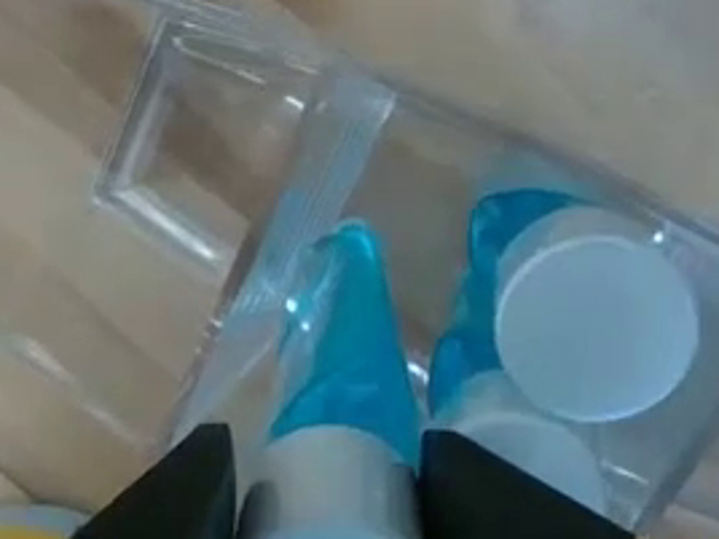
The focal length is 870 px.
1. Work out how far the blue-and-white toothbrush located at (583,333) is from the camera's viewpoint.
The camera is 0.129 metres from the blue-and-white toothbrush located at (583,333).
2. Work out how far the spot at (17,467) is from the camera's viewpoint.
The camera is 0.209 metres from the spot at (17,467).
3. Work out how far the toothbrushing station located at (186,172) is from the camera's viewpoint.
The camera is 0.188 metres from the toothbrushing station located at (186,172).
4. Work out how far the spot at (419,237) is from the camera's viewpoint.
The camera is 0.185 metres from the spot at (419,237).
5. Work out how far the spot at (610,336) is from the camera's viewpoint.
The camera is 0.129 metres from the spot at (610,336).
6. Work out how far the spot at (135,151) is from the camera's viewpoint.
The camera is 0.189 metres from the spot at (135,151).
